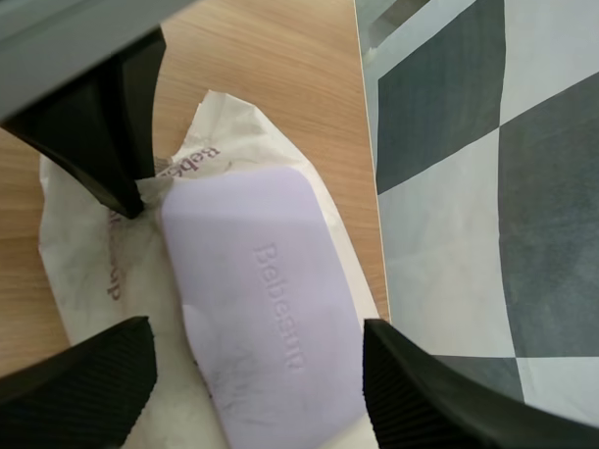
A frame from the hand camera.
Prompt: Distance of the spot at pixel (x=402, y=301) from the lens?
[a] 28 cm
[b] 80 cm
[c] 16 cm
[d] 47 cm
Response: a

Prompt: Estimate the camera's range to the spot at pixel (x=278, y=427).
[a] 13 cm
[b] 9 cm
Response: a

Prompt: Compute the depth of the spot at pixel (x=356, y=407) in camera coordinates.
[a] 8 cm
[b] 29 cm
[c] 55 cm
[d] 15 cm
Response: d

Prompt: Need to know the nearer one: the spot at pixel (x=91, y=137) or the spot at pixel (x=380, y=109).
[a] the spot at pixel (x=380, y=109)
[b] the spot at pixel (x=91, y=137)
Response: b

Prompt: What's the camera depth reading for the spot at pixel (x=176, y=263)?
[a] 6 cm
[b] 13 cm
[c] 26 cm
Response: b

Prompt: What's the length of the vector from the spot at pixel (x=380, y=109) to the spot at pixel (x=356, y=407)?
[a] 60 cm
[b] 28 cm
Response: b

